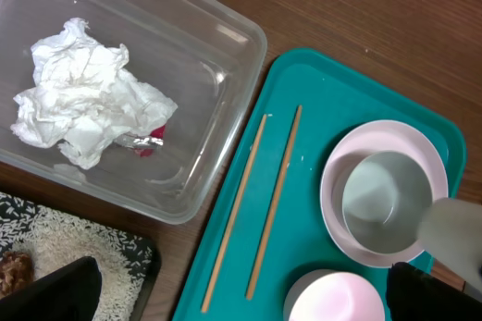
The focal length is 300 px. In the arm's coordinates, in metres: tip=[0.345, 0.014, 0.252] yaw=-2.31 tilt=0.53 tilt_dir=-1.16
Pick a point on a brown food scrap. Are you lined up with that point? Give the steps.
Brown food scrap: at (15, 271)
Going straight down, the gripper lands at: (195, 208)
Offset right in the image ≈ -0.169 m
Offset up in the image ≈ -0.066 m
Image right, in the arm's axes = (cos(yaw), sin(yaw)) = (cos(-2.31), sin(-2.31)) = (-0.674, -0.739)
Image up, in the arm's axes = (-sin(yaw), cos(yaw)) = (0.739, -0.674)
Move = offset right × image right + offset up × image up = -0.169 × (-0.674, -0.739) + (-0.066) × (0.739, -0.674) = (0.065, 0.169) m
Target = tip + move = (0.345, 0.014) + (0.065, 0.169) = (0.410, 0.183) m
Length of the move = √(0.065² + 0.169²) = 0.181 m
Lined up (within 0.02 m)? 0.181 ≥ 0.02, so no
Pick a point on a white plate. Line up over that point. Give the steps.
White plate: at (385, 135)
Going straight down, the gripper lands at: (195, 208)
Offset right in the image ≈ 0.247 m
Offset up in the image ≈ 0.086 m
Image right, in the arm's axes = (cos(yaw), sin(yaw)) = (cos(-2.31), sin(-2.31)) = (-0.674, -0.739)
Image up, in the arm's axes = (-sin(yaw), cos(yaw)) = (0.739, -0.674)
Move = offset right × image right + offset up × image up = 0.247 × (-0.674, -0.739) + 0.086 × (0.739, -0.674) = (-0.103, -0.240) m
Target = tip + move = (0.345, 0.014) + (-0.103, -0.240) = (0.242, -0.226) m
Length of the move = √((-0.103)² + (-0.240)²) = 0.261 m
Lined up before moving (within 0.02 m)? 0.261 ≥ 0.02, so no
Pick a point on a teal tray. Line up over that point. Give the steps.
Teal tray: at (346, 101)
Going straight down, the gripper lands at: (195, 208)
Offset right in the image ≈ 0.196 m
Offset up in the image ≈ 0.128 m
Image right, in the arm's axes = (cos(yaw), sin(yaw)) = (cos(-2.31), sin(-2.31)) = (-0.674, -0.739)
Image up, in the arm's axes = (-sin(yaw), cos(yaw)) = (0.739, -0.674)
Move = offset right × image right + offset up × image up = 0.196 × (-0.674, -0.739) + 0.128 × (0.739, -0.674) = (-0.038, -0.231) m
Target = tip + move = (0.345, 0.014) + (-0.038, -0.231) = (0.307, -0.217) m
Length of the move = √((-0.038)² + (-0.231)²) = 0.234 m
Lined up before moving (within 0.02 m)? 0.234 ≥ 0.02, so no
